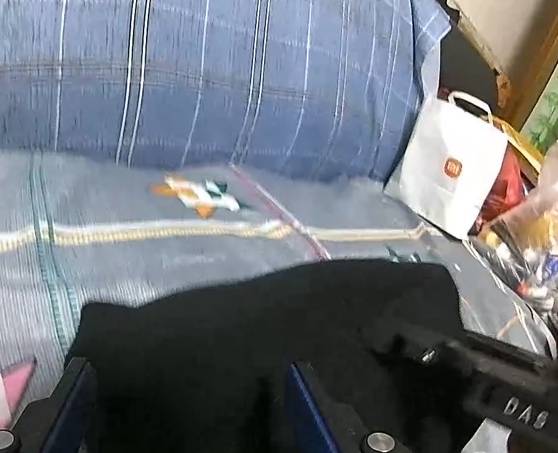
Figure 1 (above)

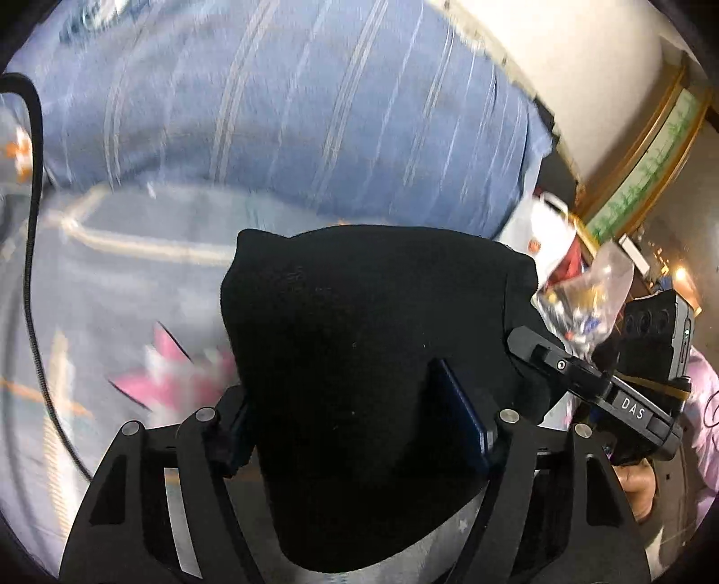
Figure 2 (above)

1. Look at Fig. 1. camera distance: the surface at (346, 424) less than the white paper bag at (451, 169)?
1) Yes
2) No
1
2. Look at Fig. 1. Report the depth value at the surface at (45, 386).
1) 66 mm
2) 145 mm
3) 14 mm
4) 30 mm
2
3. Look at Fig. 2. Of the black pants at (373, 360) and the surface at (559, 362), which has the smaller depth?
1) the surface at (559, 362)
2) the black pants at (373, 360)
2
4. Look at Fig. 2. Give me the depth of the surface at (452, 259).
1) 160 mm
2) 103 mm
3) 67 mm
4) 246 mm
1
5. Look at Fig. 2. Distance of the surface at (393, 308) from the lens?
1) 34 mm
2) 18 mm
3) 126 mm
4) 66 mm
3
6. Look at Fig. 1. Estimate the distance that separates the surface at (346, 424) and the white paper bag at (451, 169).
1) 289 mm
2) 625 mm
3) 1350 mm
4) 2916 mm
2
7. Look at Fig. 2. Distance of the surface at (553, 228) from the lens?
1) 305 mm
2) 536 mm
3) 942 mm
2
